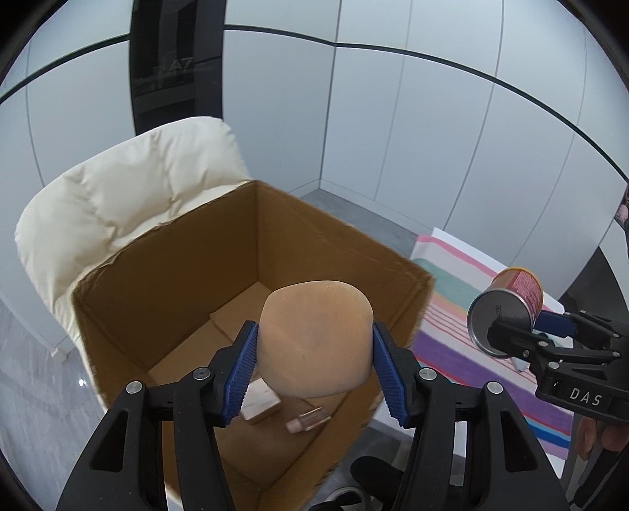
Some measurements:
Next: the small bottle at x=309, y=420 or the tan sponge at x=317, y=338, which is closer to the camera? Answer in a sentence. The small bottle at x=309, y=420 and the tan sponge at x=317, y=338 differ in depth, and the closer of them is the tan sponge.
What distance separates the can at x=505, y=311 from the camera? Answer in a sentence. From the viewpoint of this photo, the can at x=505, y=311 is 12.6 cm away.
Say whether the small pale block at x=262, y=405 sits closer to the lens than the point at x=267, y=63 does. Return a boolean. True
What is the true 3D distance from the can at x=505, y=311 to the point at x=267, y=63? Answer in a sentence. The distance of the can at x=505, y=311 from the point at x=267, y=63 is about 118.7 cm.
Distance from camera to the point at x=396, y=113 minus distance to the cardboard box at x=165, y=275: what is it? Answer in a sentence. Relative to the cardboard box at x=165, y=275, the point at x=396, y=113 is further back by 78.1 cm.
